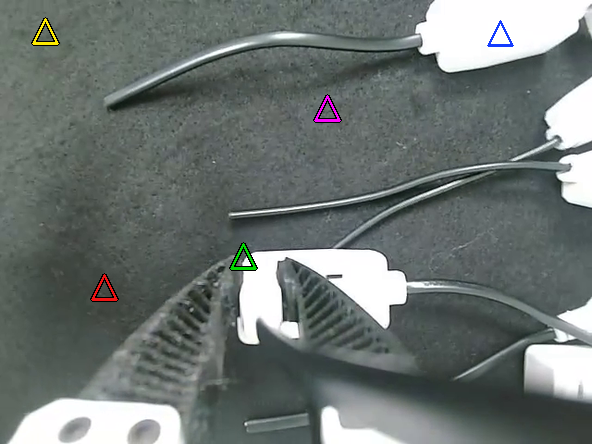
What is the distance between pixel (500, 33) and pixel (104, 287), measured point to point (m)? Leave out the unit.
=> 0.176
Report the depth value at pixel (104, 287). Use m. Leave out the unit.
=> 0.163
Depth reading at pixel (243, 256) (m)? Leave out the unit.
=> 0.166
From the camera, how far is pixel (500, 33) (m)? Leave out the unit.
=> 0.156
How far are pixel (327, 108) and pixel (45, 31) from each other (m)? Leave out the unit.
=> 0.117
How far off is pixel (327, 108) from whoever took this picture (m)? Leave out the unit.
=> 0.172
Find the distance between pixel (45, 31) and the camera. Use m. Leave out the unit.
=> 0.168
